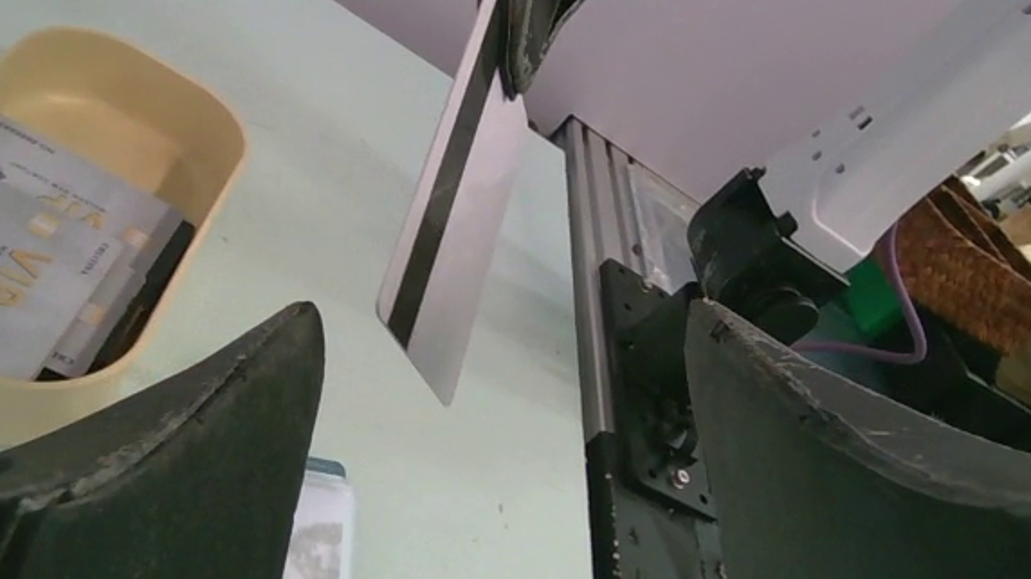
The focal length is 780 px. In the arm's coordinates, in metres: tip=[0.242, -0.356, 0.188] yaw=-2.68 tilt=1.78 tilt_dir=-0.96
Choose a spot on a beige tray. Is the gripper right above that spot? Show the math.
Beige tray: pixel (74, 83)
Where the gripper would land: below the picture
Gap right in the picture ≈ -0.134 m
Gap up in the picture ≈ 0.218 m
Picture right, in the arm's axes = (cos(yaw), sin(yaw)) = (cos(-2.68), sin(-2.68)) = (-0.895, -0.445)
Picture up, in the arm's axes = (-sin(yaw), cos(yaw)) = (0.445, -0.895)
Move = gap right * picture right + gap up * picture up = -0.134 * (-0.895, -0.445) + 0.218 * (0.445, -0.895) = (0.217, -0.135) m
Goal = tip + move = (0.242, -0.356) + (0.217, -0.135) = (0.459, -0.491) m
Distance to move = sqrt(0.217^2 + (-0.135)^2) = 0.256 m
Lined up (within 0.02 m)? 0.256 >= 0.02, so no
